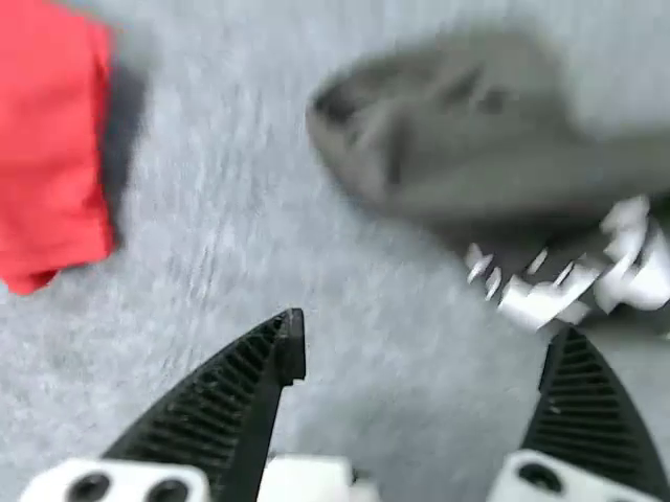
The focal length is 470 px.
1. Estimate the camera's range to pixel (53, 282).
About 26.5 centimeters
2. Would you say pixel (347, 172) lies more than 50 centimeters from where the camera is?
No
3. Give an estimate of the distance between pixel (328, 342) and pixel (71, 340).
About 14.4 centimeters
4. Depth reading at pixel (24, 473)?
About 27.8 centimeters
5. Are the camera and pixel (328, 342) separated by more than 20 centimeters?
Yes
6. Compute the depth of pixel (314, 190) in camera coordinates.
About 25.8 centimeters
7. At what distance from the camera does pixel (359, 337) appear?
About 26.3 centimeters
